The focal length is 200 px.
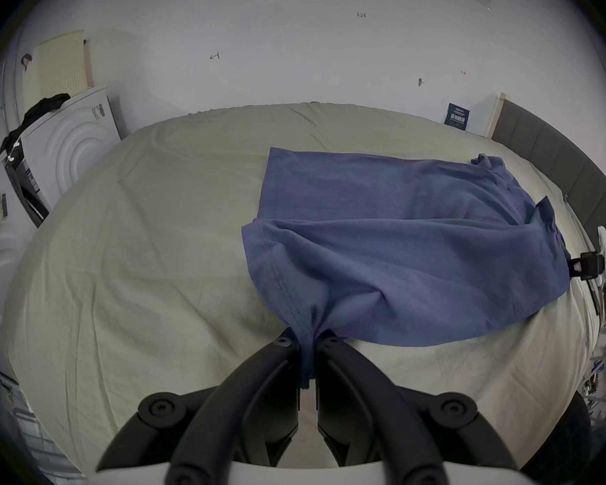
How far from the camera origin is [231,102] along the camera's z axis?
753mm

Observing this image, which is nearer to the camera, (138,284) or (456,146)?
(138,284)

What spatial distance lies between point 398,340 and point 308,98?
3.214 ft

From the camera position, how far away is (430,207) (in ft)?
0.76

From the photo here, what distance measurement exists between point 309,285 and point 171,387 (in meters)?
0.14

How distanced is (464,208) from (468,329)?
0.18m

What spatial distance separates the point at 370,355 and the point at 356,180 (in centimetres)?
22.0

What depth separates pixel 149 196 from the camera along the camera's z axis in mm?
256

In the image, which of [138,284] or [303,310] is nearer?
[303,310]

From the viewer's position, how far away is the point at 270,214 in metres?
0.22

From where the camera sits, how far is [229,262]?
18.2 cm

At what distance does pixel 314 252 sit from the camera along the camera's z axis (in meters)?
0.15

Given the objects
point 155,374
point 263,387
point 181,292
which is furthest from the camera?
point 181,292

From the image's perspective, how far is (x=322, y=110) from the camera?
58.9 centimetres

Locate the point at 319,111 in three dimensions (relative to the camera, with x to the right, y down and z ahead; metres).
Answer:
(0.055, -0.436, 0.569)

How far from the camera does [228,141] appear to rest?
38.0 cm

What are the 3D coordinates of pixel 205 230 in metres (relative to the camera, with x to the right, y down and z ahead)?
(-0.111, -0.013, 0.208)

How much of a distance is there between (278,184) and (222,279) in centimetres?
14.5

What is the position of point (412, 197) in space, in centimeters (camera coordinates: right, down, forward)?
(15.2, -6.3, 24.4)

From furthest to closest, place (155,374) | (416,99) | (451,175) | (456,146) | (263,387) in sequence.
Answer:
(416,99), (456,146), (451,175), (155,374), (263,387)

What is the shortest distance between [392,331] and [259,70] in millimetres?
1023

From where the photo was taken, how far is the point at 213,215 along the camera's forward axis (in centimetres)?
22.3

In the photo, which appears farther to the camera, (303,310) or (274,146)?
(274,146)
